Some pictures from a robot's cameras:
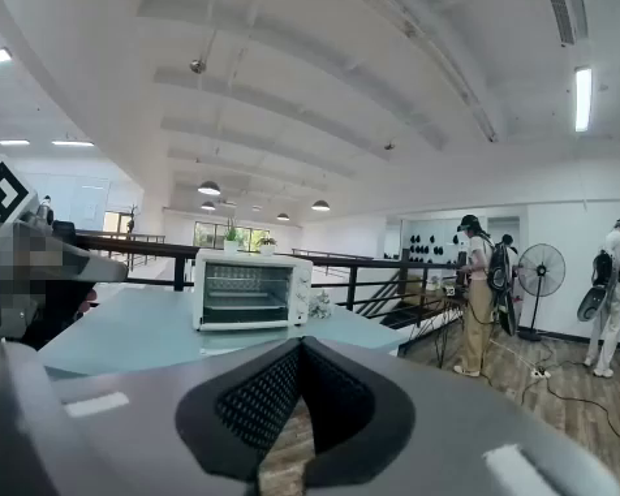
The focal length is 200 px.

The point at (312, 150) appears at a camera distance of 4.52 meters.
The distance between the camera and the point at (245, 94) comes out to 2.74 meters.
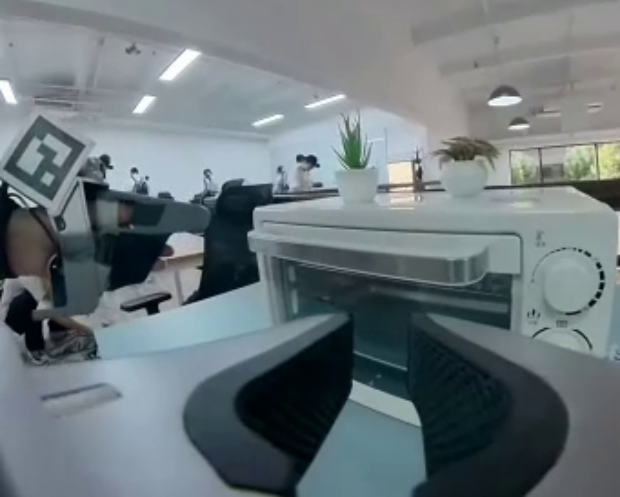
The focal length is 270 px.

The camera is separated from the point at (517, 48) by 2.67 meters.
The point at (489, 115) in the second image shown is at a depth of 4.25 meters.
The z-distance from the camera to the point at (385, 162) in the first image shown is 4.64 meters.
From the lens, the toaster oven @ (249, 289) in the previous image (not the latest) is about 0.88 meters away.
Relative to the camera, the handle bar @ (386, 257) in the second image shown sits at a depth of 0.22 meters.
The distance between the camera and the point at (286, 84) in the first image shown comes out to 2.58 meters.
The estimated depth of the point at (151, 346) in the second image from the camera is 0.57 meters.
